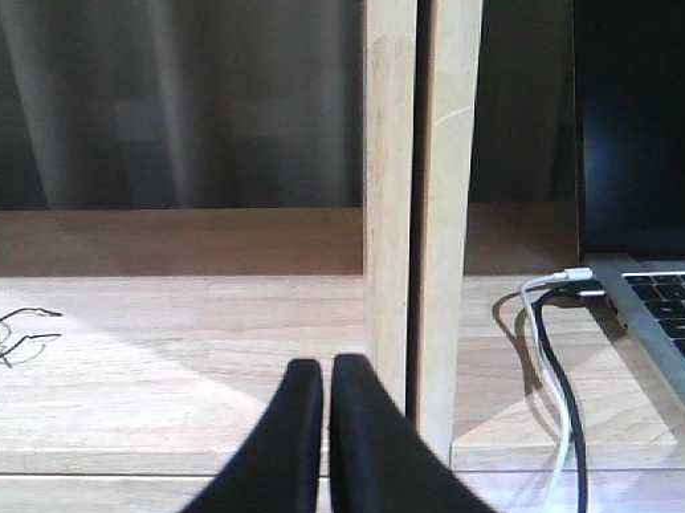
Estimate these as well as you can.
<question>depth from camera for the spot at (404,4)
(in cm) Return JSON.</question>
<answer>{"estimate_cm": 23.3}</answer>
<question>Give me the depth of the spot at (481,191). (in cm) Return JSON.</question>
<answer>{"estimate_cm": 64.6}</answer>
<question>From the spot at (203,11), how far is the spot at (673,161)? (in cm) Return JSON.</question>
<answer>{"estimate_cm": 41.1}</answer>
